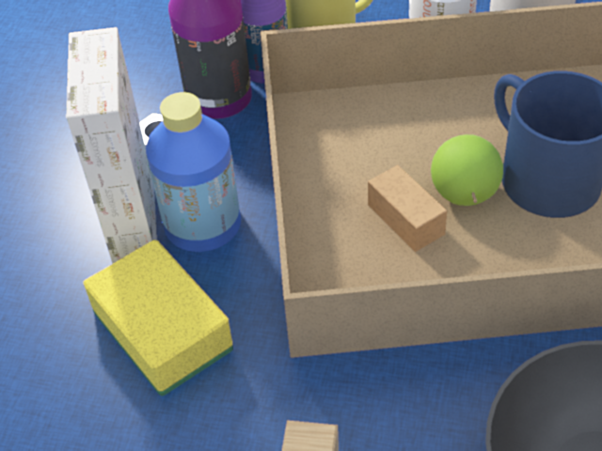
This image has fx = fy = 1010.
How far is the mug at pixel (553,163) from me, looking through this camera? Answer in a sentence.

It's roughly 79.1 cm from the lens.

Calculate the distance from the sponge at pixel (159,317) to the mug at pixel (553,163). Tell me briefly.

About 32.9 cm apart.

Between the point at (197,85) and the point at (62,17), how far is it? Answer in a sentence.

The distance is about 22.7 cm.

